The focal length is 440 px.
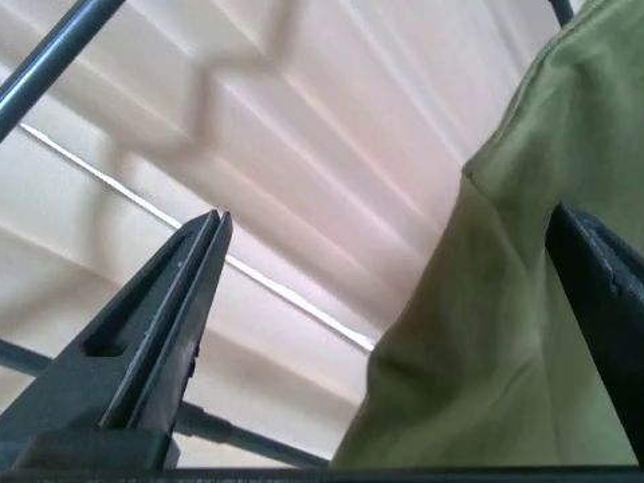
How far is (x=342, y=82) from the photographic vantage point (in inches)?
26.05

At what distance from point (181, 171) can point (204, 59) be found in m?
0.146

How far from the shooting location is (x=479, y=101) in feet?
2.699

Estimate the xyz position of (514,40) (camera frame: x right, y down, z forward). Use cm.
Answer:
(36.6, -38.3, 80.4)

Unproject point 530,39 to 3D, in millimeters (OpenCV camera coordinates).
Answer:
(407, -395, 820)

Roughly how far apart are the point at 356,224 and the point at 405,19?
1.133 ft

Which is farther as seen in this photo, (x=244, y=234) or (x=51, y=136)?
(x=244, y=234)

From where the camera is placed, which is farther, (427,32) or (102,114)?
(427,32)

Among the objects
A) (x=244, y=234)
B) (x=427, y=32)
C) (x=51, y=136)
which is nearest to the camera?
(x=51, y=136)

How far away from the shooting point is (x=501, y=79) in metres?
0.823

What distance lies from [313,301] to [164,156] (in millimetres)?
312

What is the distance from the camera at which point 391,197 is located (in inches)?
31.26

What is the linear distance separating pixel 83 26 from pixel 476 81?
2.163 feet

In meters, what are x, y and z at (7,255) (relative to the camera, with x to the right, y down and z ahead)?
(-0.370, 0.017, 0.541)

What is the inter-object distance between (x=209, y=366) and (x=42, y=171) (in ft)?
1.222

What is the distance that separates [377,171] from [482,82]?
275 mm

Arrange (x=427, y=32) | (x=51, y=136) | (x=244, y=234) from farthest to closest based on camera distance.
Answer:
(x=427, y=32) > (x=244, y=234) > (x=51, y=136)

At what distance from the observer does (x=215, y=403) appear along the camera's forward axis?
2.321 feet

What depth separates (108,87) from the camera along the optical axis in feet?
1.768

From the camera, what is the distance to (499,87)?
0.829m

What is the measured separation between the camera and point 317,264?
74.4cm

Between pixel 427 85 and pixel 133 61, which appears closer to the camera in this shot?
pixel 133 61

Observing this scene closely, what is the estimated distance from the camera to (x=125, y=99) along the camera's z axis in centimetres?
55.5
